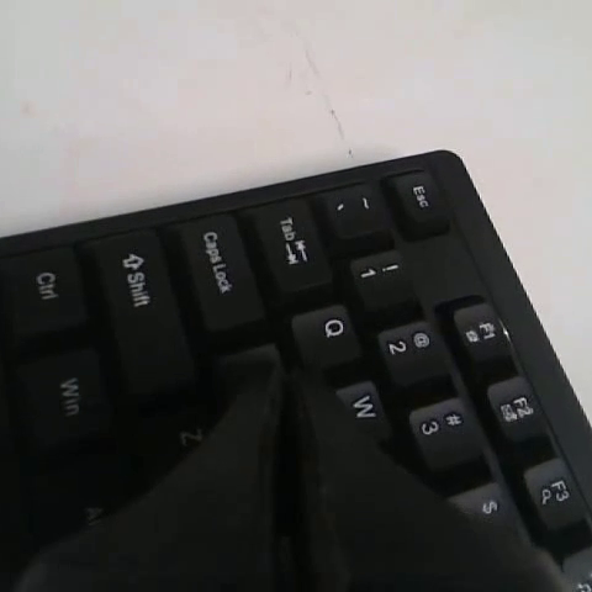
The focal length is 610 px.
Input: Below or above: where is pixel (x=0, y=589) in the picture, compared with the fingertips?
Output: Below
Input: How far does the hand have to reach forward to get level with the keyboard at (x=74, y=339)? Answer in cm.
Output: 1.7 centimeters
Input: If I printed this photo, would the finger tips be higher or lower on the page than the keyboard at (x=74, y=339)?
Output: Lower
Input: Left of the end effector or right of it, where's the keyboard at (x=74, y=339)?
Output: Left
